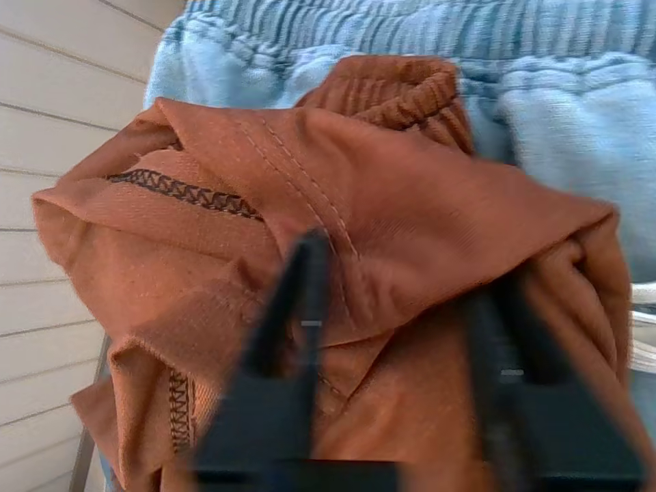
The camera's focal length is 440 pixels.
Prompt: the depth at the point at <37, 256>? Tell me briefly.
Response: Estimated at 90.1 cm.

Prompt: Which is closer to where the photo was taken from, the point at <338, 201> or the point at <277, 55>? Answer in a sentence.
Response: It's the point at <338, 201>.

Prompt: What's nearer the camera in this picture, the point at <72, 303> or the point at <520, 33>? Answer in a sentence.
Response: The point at <520, 33> is closer.

Prompt: Distance from camera to the point at <286, 42>: does it exceed 8 cm? (yes/no)
Response: Yes

